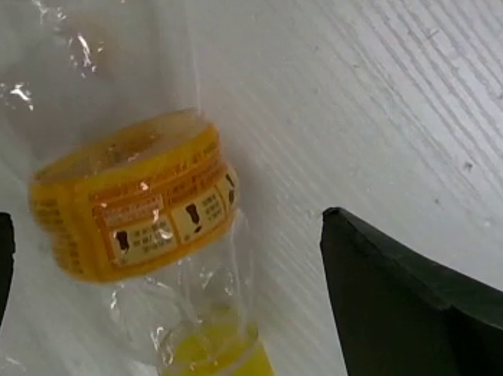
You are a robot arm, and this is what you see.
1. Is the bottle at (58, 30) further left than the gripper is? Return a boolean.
True
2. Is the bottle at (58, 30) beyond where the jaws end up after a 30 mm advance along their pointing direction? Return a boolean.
True
